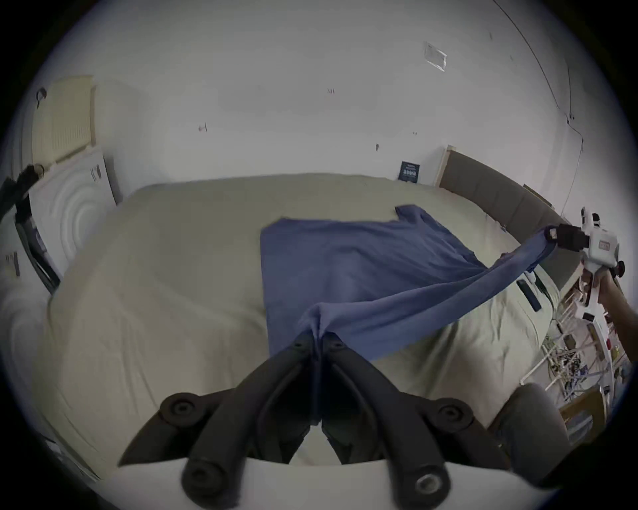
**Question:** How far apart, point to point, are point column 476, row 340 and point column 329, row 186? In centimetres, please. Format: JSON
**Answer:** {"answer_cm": 75.8}

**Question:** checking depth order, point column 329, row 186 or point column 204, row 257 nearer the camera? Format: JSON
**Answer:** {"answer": "point column 204, row 257"}

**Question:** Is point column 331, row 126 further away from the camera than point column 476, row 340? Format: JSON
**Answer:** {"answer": true}

